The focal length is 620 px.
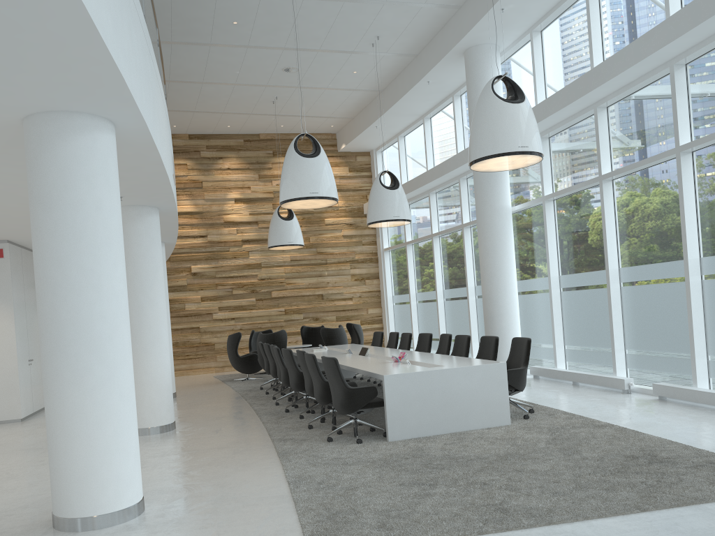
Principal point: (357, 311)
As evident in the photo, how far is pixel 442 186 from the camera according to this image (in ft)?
48.0

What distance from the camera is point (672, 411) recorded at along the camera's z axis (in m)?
7.30

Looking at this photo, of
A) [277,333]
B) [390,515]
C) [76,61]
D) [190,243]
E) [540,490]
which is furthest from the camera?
[190,243]

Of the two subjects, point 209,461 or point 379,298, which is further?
point 379,298

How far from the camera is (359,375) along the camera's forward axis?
45.3 ft

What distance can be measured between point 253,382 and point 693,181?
31.5 feet

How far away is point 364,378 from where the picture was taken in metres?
13.0

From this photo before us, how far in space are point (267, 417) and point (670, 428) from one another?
520 centimetres

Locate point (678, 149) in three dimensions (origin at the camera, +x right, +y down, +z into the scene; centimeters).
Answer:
(399, -201, 770)

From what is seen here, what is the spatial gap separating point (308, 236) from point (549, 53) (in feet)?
29.9

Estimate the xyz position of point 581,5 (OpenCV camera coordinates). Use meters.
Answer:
(3.49, -4.77, 9.66)

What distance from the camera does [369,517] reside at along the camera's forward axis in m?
4.36

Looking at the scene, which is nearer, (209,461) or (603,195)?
(209,461)

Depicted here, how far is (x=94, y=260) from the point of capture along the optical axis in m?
4.63

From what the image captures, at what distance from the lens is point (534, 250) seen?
37.7 ft

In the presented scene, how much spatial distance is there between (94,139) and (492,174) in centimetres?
809

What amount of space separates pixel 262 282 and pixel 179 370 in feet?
10.9

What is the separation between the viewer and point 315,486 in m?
5.23

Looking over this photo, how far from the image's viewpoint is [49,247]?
4562mm

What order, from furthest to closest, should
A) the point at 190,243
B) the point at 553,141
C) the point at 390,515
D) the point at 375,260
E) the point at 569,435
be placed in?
the point at 375,260 > the point at 190,243 > the point at 553,141 > the point at 569,435 > the point at 390,515

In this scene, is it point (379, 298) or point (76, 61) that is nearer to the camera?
point (76, 61)

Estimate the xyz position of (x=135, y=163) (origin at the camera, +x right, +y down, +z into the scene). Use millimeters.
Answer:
(-2225, -1474, 6196)

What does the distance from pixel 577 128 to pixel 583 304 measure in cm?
286
